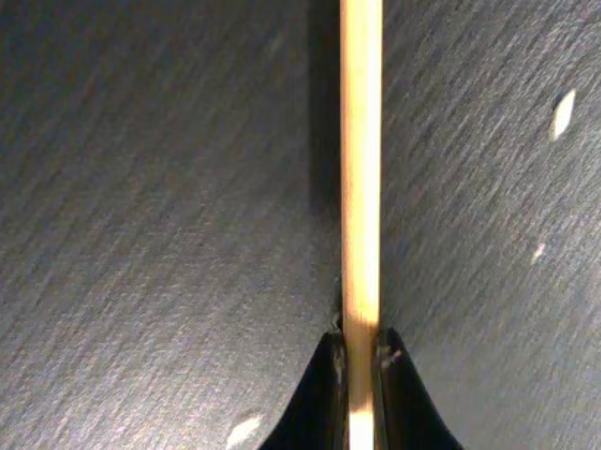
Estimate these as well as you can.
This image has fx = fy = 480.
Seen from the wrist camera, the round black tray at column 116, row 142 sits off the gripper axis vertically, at 4.1cm up.
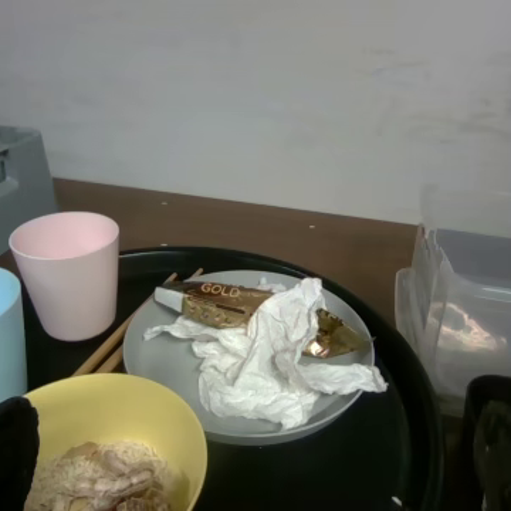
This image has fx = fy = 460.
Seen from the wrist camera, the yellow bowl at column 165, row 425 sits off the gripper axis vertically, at 12.6cm down.
